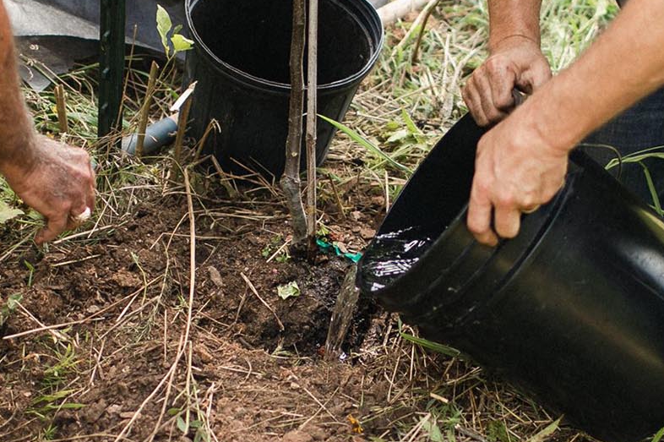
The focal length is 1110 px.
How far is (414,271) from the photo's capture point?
6.15 feet

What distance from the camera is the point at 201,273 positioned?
2.43 metres

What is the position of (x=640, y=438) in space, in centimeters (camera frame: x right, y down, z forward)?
(58, 41, 211)

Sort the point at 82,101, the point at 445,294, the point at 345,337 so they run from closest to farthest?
the point at 445,294 → the point at 345,337 → the point at 82,101

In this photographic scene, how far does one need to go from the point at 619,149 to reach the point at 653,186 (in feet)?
0.37

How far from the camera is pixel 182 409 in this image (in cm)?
212

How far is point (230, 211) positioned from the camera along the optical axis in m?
2.63

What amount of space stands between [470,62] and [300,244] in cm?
103

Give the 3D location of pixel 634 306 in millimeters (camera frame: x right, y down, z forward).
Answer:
(530, 151, 1982)

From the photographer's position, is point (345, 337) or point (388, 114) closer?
point (345, 337)

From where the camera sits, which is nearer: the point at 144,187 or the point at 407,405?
the point at 407,405

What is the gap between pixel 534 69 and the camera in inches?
85.5

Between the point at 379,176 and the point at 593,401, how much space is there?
951 millimetres

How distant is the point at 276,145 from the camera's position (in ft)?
8.51

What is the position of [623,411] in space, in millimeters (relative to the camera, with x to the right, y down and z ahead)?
(529, 346, 2044)

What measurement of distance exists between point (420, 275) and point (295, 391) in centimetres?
49

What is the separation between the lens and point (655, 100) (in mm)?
2419

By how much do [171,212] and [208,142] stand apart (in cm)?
20

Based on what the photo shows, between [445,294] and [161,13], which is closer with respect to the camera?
[445,294]

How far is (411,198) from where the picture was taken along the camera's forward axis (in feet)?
7.56

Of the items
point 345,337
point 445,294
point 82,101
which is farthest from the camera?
point 82,101

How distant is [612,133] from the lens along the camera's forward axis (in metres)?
2.50

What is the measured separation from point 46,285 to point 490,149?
3.48 ft
